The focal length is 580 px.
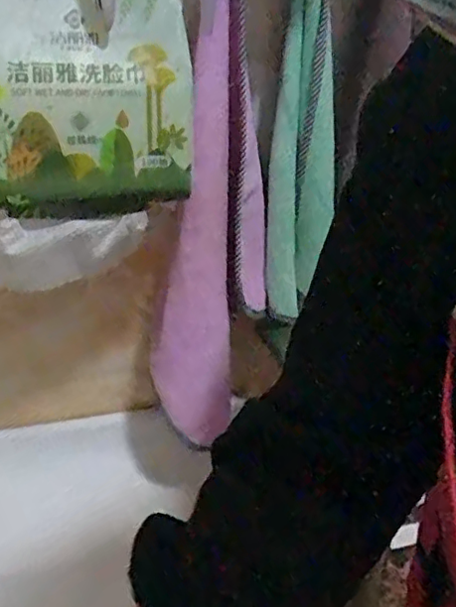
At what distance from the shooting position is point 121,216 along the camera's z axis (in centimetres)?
41.9

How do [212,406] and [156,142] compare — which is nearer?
[156,142]

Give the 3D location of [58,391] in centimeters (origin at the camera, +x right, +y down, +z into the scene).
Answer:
(-17.1, 8.7, 59.8)

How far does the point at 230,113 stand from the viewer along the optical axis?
1.459 feet

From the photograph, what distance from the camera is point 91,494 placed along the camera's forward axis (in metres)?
0.57

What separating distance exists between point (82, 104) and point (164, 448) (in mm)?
353

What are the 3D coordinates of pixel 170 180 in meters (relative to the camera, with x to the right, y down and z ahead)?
(-0.041, -0.089, 0.410)

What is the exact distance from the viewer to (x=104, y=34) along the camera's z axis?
1.208ft

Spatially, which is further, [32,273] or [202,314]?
[202,314]

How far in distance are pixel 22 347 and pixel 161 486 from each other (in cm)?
19.1

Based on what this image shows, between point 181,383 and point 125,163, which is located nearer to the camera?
point 125,163

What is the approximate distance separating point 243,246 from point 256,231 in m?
0.02

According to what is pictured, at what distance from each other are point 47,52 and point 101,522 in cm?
42.2

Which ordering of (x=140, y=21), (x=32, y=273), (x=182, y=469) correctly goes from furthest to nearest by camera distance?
(x=182, y=469) → (x=32, y=273) → (x=140, y=21)

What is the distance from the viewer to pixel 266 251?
51.0cm

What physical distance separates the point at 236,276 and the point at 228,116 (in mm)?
135

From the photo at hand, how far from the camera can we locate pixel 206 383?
504 millimetres

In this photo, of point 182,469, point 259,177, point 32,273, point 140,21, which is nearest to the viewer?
point 140,21

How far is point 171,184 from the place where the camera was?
0.41 m

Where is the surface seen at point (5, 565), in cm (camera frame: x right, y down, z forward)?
(-19.6, 22.9, 53.7)

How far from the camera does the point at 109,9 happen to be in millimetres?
360

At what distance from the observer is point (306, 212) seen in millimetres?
494

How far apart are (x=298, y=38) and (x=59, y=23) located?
185 millimetres
